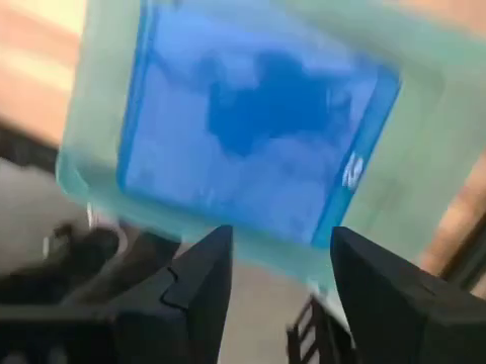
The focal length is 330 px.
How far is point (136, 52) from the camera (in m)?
0.239
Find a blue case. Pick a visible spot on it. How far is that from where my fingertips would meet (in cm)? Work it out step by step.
Where the fingertips would meet: pixel (283, 237), depth ≈ 10.9 cm
Blue case: pixel (256, 114), depth ≈ 24.3 cm
Ahead = object depth - fingertip depth = 24.3 - 10.9 = 13.4 cm
Right of the fingertips ≈ -0.7 cm
Down from the fingertips ≈ -6.7 cm
Straight-line distance = sqrt(ahead^2 + right^2 + down^2) = sqrt(13.4^2 + (-0.7)^2 + (-6.7)^2) = 15.0 cm
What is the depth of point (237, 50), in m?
0.234
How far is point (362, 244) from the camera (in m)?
0.087
